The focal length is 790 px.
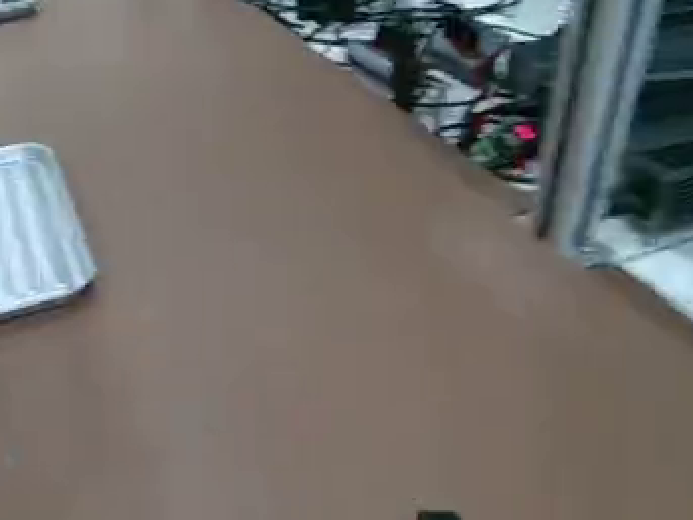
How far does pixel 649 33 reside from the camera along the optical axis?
0.542 m

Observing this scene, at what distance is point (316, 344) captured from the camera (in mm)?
543

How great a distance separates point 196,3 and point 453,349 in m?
0.768

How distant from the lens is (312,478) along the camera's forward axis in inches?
17.81

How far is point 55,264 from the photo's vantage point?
1.927ft

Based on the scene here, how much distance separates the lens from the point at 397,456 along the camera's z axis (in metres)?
0.470

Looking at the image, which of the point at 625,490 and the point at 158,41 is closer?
the point at 625,490

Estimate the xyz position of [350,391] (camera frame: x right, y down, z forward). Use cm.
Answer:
(0.1, 8.4, 51.0)

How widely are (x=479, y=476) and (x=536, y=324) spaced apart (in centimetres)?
14.4

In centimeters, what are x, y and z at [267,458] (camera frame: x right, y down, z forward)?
(-4.7, 11.7, 46.2)

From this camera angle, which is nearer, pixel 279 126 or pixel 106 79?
pixel 279 126

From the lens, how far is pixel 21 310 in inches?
21.48

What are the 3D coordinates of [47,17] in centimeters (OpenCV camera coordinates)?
(-42.5, -34.7, 106.0)

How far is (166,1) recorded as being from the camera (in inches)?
44.05

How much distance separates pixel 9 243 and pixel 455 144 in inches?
16.82

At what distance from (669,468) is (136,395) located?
1.049 feet

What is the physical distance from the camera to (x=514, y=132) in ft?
2.547

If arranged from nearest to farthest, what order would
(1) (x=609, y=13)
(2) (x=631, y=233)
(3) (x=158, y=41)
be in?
(1) (x=609, y=13) → (2) (x=631, y=233) → (3) (x=158, y=41)

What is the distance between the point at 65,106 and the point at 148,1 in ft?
1.171

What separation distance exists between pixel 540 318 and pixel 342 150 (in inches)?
10.89

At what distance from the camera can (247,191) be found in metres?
0.698

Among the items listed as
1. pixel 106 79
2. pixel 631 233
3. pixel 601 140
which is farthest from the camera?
pixel 106 79

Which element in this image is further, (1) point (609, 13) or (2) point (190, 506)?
(1) point (609, 13)
